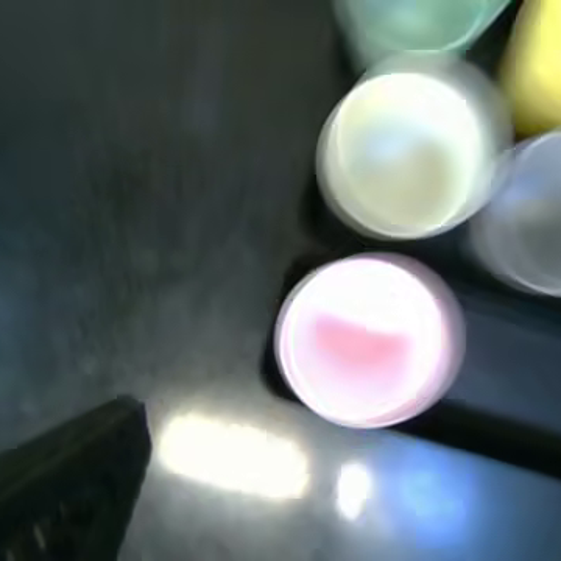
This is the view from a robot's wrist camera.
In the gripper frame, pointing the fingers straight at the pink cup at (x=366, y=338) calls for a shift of 0.1 inches left and 2.4 inches down.
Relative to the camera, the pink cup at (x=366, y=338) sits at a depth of 9.8 inches.
